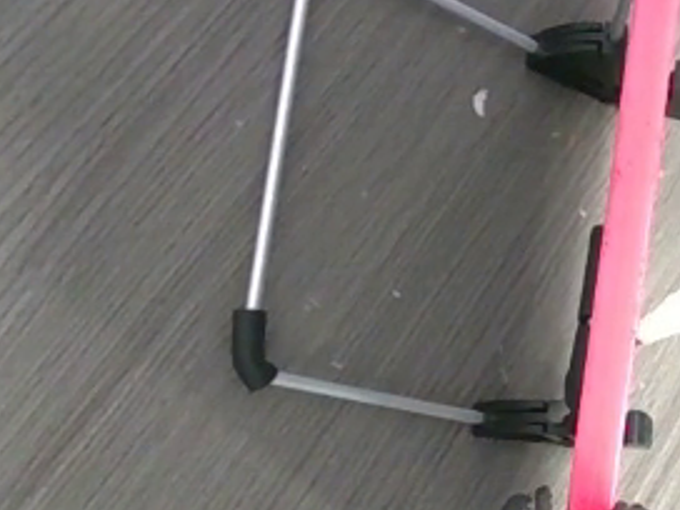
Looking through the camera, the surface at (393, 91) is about 40.1 centimetres away.
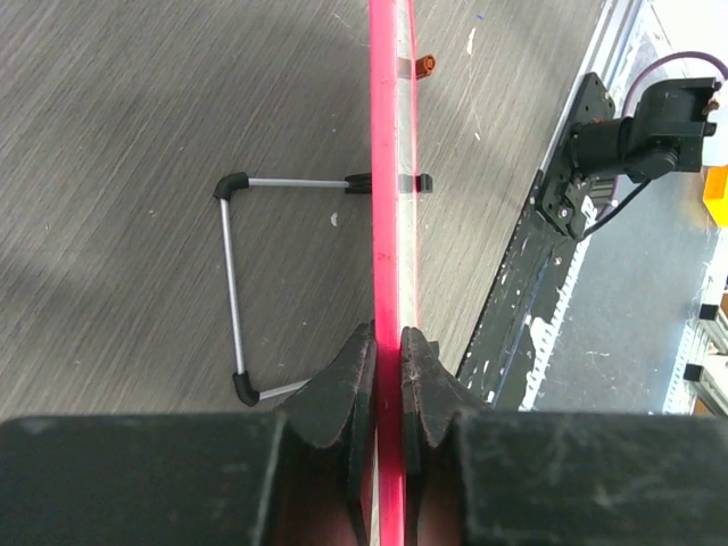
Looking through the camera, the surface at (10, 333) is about 27.1 centimetres away.
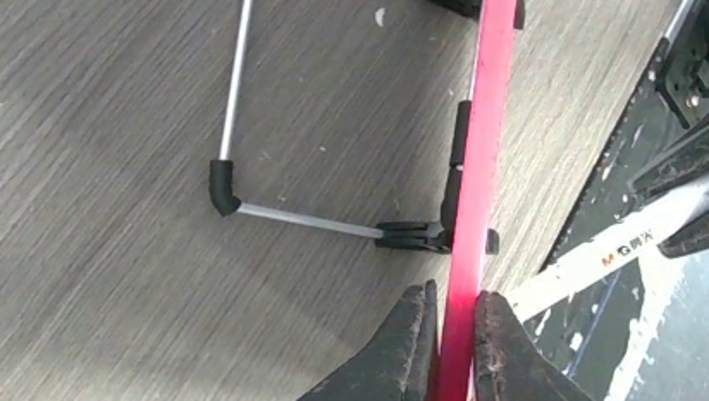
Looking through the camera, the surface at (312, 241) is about 38.9 centimetres away.
